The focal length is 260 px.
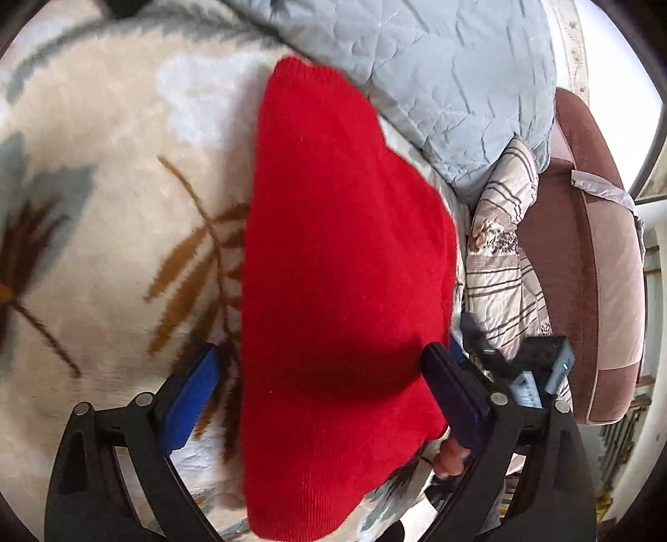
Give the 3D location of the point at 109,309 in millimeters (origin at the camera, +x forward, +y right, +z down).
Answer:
(78, -88, 16)

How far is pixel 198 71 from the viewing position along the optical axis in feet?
0.350

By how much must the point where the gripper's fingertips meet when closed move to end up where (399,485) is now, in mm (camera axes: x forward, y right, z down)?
(69, 87, 200)

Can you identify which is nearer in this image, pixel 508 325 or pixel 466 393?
pixel 466 393

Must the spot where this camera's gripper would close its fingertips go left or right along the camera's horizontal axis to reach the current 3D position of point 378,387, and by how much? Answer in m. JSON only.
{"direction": "right", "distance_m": 0.025}

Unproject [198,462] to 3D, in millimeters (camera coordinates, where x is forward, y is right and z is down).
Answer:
(90, -61, 94)

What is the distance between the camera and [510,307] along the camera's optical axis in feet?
1.215

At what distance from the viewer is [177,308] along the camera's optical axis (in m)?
0.101

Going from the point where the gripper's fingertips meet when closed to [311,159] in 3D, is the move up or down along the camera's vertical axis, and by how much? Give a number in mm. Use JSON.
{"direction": "up", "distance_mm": 85}

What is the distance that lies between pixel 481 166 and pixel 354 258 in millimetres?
382

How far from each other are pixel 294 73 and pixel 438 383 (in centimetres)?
17.7

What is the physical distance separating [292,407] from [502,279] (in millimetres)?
435

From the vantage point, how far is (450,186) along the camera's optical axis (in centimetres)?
39.6

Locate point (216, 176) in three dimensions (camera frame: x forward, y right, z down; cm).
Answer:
(11.8, -5.4, -4.9)

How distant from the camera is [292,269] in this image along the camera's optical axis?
10.0 centimetres

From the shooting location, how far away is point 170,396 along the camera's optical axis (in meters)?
0.069

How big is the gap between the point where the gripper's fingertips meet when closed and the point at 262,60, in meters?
0.200

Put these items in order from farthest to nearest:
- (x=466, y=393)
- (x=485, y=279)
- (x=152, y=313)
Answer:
(x=485, y=279), (x=152, y=313), (x=466, y=393)

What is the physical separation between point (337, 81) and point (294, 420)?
18.7 centimetres

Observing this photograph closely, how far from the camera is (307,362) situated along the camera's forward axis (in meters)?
0.098

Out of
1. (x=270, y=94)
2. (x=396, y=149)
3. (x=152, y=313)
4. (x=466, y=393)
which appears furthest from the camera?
(x=396, y=149)

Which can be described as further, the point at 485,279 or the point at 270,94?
the point at 485,279

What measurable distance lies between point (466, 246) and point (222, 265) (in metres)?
0.405

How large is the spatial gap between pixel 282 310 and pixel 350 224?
0.045 metres

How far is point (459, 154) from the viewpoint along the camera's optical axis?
1.005 ft

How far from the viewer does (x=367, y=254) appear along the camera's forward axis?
0.342 feet

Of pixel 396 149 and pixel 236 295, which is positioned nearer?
pixel 236 295
